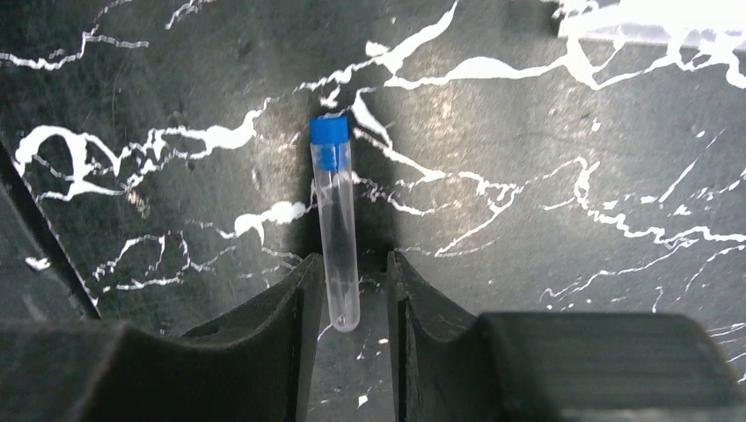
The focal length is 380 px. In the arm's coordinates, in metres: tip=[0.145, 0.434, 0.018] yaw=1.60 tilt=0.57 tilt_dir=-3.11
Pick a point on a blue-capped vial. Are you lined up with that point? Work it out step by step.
Blue-capped vial: pixel (330, 138)
Spot straight below the gripper: (353, 260)
Offset right in the image ≈ -0.007 m
Offset up in the image ≈ 0.048 m
Image right, in the arm's axes = (cos(yaw), sin(yaw)) = (cos(1.60), sin(1.60)) = (-0.029, 1.000)
Image up, in the arm's axes = (-sin(yaw), cos(yaw)) = (-1.000, -0.029)
Move = offset right × image right + offset up × image up = -0.007 × (-0.029, 1.000) + 0.048 × (-1.000, -0.029) = (-0.048, -0.008) m
New position = tip + move = (0.145, 0.434) + (-0.048, -0.008) = (0.097, 0.426) m
Distance to move = √((-0.048)² + (-0.008)²) = 0.049 m
Lined up (within 0.02 m)? 0.049 ≥ 0.02, so no
